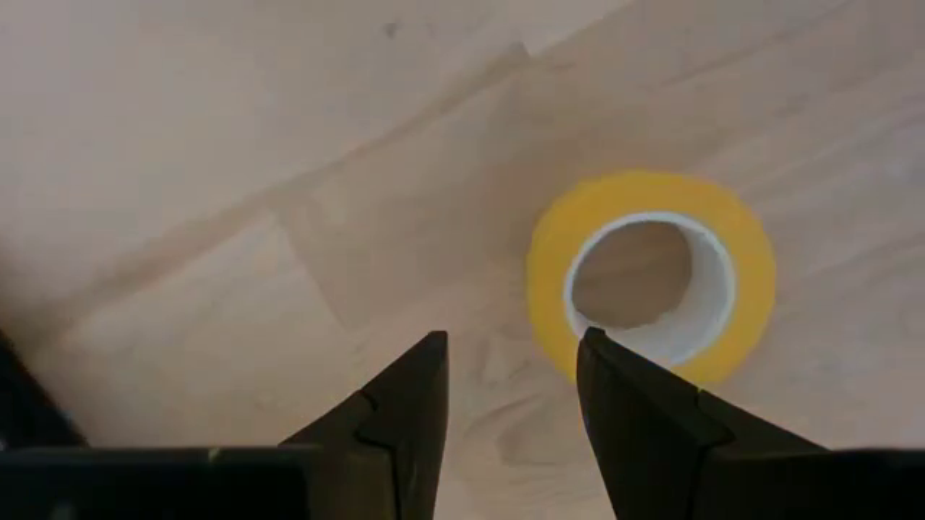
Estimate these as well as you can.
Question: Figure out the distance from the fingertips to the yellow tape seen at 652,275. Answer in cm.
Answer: about 6.4 cm

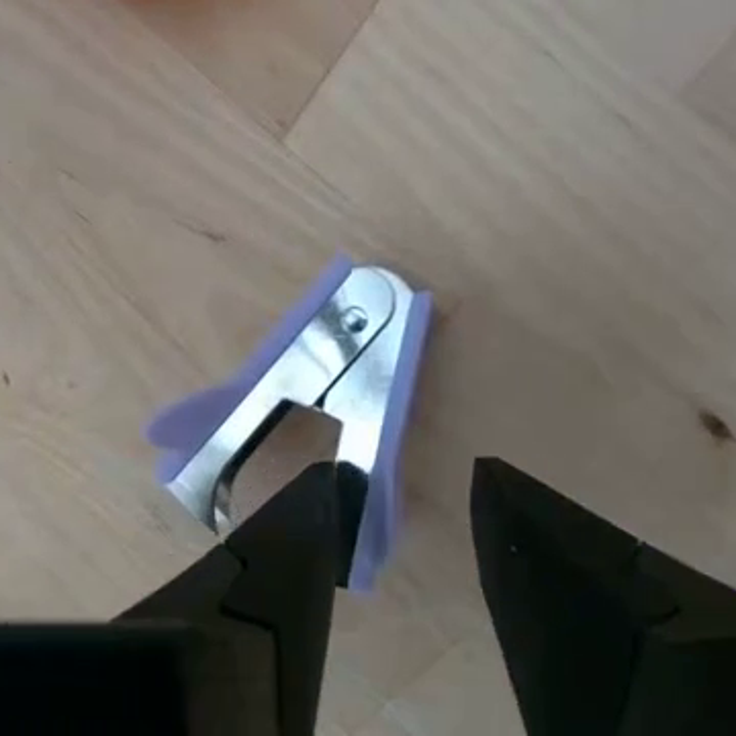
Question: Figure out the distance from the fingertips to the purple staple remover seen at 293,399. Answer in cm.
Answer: about 2.3 cm

